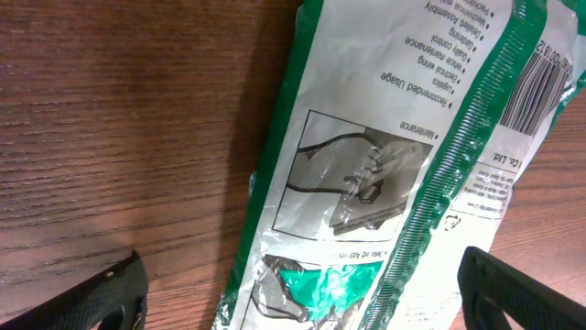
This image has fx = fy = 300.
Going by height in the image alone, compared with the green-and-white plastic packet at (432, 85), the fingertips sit lower.
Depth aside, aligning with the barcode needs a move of 3.7 inches right and 1.8 inches up.
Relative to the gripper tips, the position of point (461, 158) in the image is higher.
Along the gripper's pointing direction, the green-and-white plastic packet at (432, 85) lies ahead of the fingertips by 0.9 inches.
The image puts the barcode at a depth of 4.5 inches.
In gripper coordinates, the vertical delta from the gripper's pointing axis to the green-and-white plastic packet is 2.1 inches up.
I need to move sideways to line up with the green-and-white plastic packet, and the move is 1.7 inches right.
